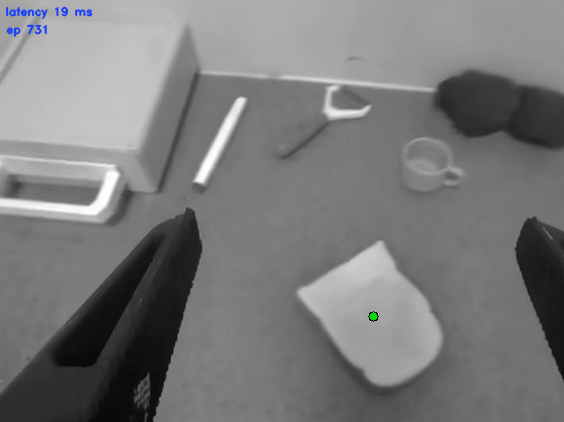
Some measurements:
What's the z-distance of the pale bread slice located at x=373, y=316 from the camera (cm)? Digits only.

43

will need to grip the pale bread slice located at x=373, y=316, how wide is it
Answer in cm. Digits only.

10

